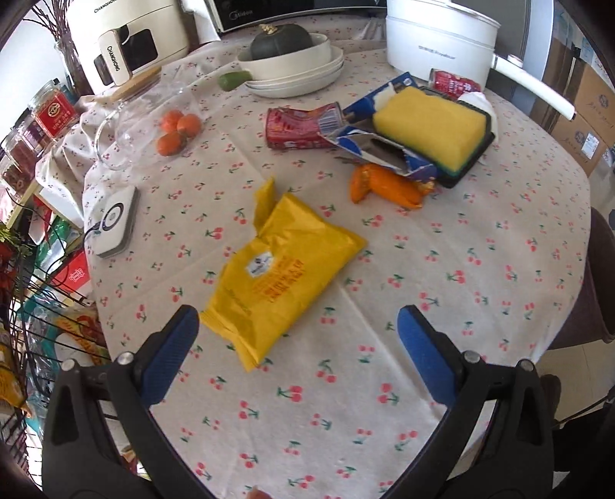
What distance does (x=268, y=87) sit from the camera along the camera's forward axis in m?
0.290

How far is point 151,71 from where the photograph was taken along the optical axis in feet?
0.680

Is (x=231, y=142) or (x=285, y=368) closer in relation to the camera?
(x=285, y=368)

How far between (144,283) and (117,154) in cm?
29.5

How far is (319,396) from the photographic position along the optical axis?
134 millimetres

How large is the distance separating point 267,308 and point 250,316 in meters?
0.013

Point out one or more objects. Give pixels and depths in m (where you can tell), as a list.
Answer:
- yellow snack bag (284, 268): 0.167 m
- wire rack (34, 307)
- dark squash (282, 43): 0.255 m
- torn blue carton (384, 153)
- cherry-print table (480, 245): 0.166 m
- yellow sponge (427, 123): 0.146 m

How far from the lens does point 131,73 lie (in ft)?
0.820

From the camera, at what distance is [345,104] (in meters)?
0.283

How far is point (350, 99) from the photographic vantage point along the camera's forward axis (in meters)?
0.288

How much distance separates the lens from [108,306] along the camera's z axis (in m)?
0.185

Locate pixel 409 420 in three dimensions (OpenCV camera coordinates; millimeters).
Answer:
(76, 121, 113)

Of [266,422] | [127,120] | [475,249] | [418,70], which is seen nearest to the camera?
[266,422]

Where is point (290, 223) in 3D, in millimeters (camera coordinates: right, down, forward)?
(-5, -14, 181)

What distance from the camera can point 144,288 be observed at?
0.625 feet

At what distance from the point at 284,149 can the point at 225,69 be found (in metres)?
0.258

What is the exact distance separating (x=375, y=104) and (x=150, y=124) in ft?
0.938

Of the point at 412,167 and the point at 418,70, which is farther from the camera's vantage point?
the point at 418,70
